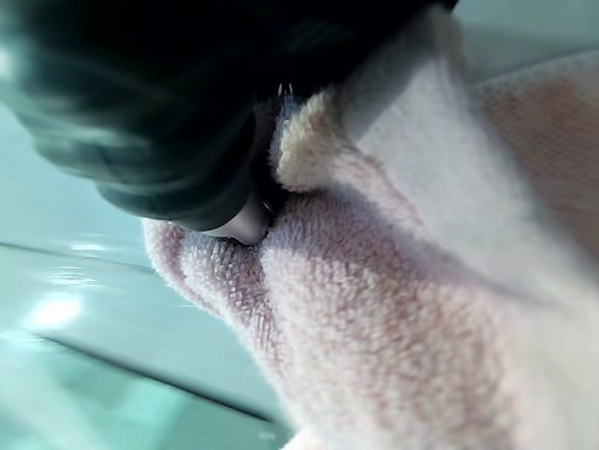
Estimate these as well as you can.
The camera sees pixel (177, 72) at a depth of 0.061 m.
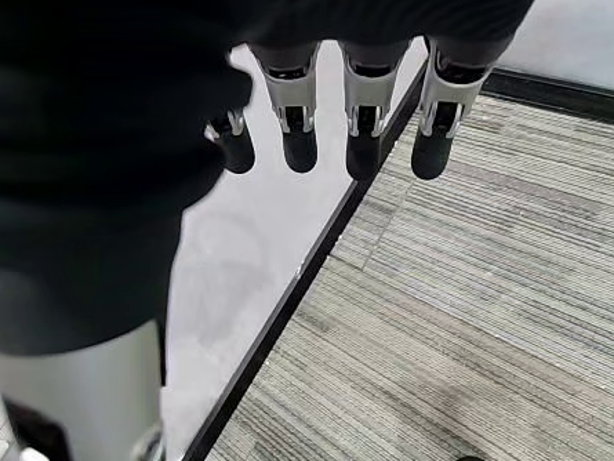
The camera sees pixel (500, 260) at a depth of 0.652 m.
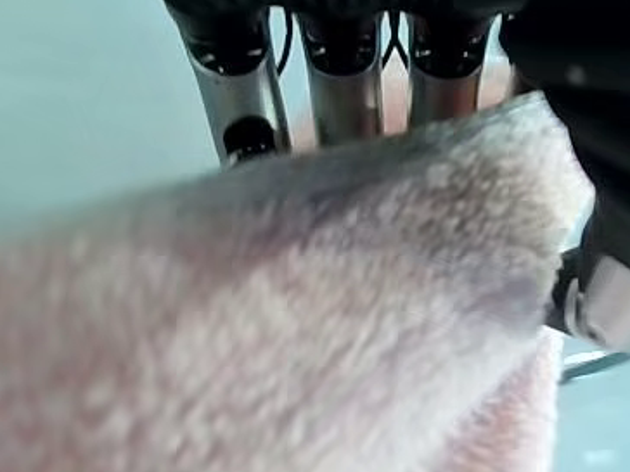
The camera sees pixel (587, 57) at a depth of 0.059 m.
